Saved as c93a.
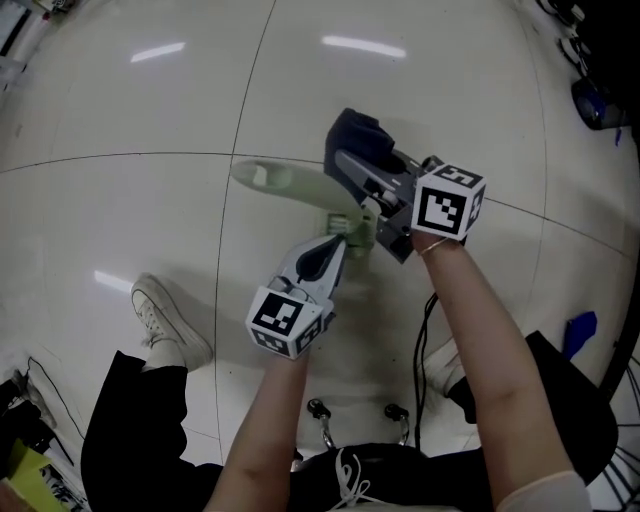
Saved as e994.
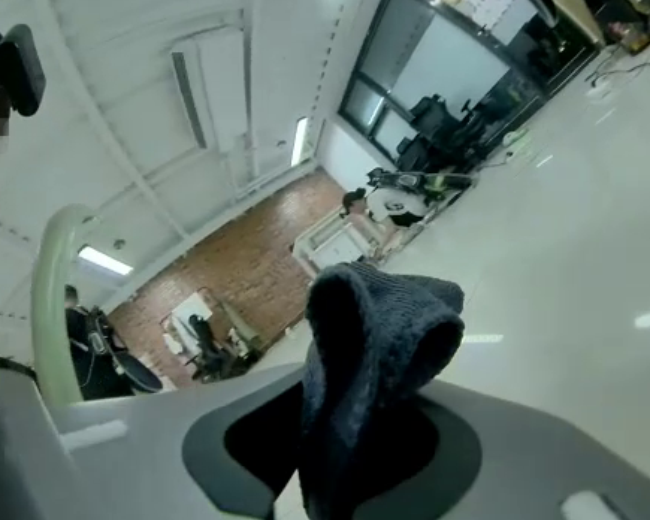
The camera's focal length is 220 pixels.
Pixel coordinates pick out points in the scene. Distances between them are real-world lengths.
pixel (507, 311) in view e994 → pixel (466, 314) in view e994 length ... 0.3 ft
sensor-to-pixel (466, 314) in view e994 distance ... 1.2 ft
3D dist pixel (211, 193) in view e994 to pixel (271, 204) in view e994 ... 4.3 ft
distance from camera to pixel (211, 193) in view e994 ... 12.5 ft
